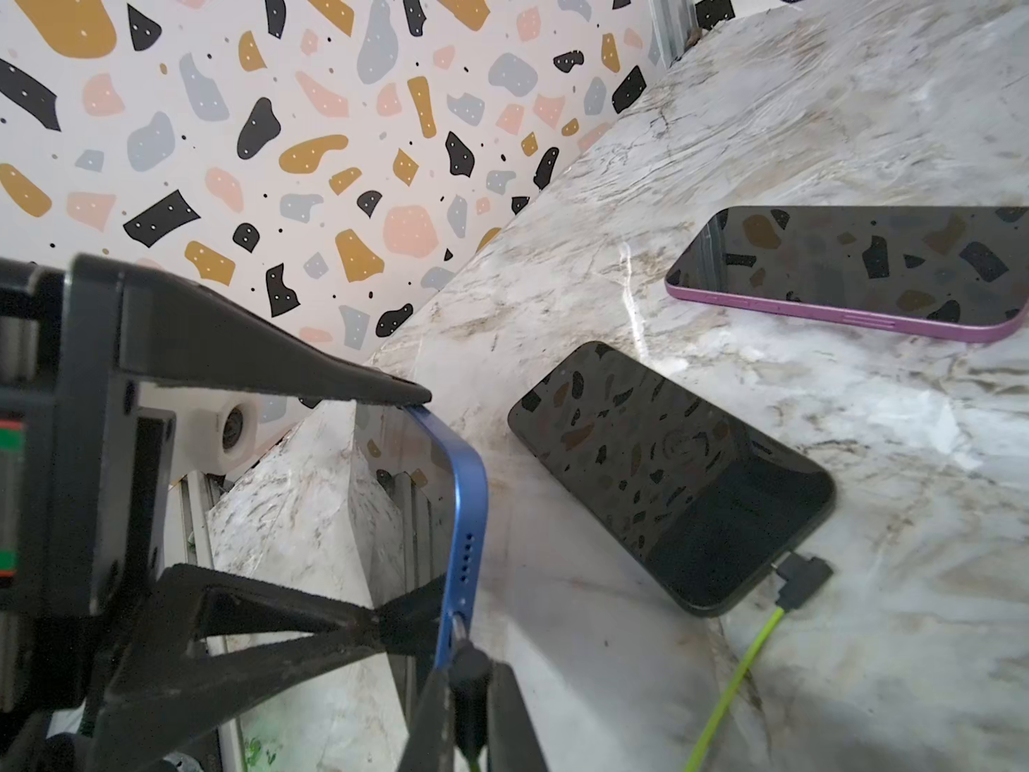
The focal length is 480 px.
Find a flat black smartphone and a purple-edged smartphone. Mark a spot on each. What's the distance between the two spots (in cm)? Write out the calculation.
Flat black smartphone: at (671, 470), depth ≈ 20.5 cm
Purple-edged smartphone: at (868, 265), depth ≈ 21.8 cm
Gap in the image plane ≈ 13.0 cm
Depth gap = 21.8 − 20.5 = 1.3 cm
Total distance = √(gap in the image plane² + depth gap²) = √(13.0² + 1.3²) = 13.1 cm
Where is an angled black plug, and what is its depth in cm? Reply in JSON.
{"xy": [802, 577], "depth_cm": 15.8}
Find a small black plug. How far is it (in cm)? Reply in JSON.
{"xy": [469, 702], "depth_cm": 8.4}
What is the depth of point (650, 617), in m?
0.179
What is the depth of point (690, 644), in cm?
16.7
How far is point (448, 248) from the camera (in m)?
0.532
